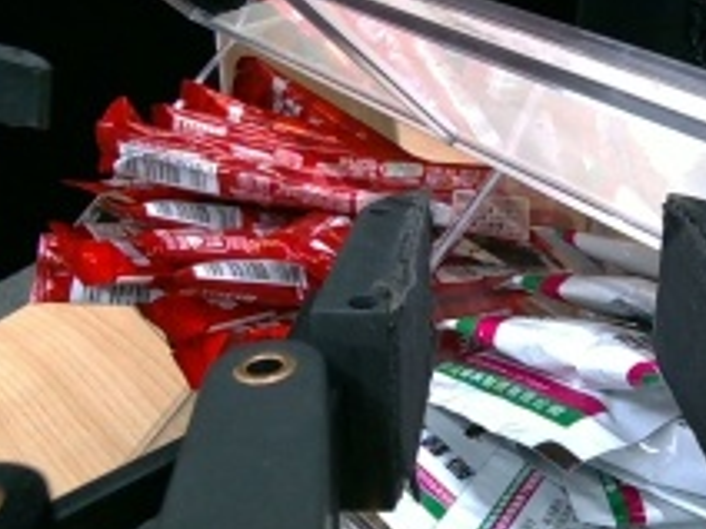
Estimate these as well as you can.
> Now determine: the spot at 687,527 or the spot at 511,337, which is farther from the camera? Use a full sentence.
Of the spot at 687,527 and the spot at 511,337, the more remote from the camera is the spot at 511,337.
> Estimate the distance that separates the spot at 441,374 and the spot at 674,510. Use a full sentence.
The 3D distance between the spot at 441,374 and the spot at 674,510 comes to 6.9 cm.
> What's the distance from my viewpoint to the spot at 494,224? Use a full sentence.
From the viewpoint of this photo, the spot at 494,224 is 22.6 cm away.
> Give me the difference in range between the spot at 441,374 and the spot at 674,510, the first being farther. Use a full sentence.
Seen from the camera, the spot at 441,374 lies further off than the spot at 674,510 by about 4.4 cm.
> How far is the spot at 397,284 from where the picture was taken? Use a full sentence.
The z-distance from the camera to the spot at 397,284 is 8.1 cm.
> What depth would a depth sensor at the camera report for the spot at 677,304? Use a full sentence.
From the viewpoint of this photo, the spot at 677,304 is 9.5 cm away.
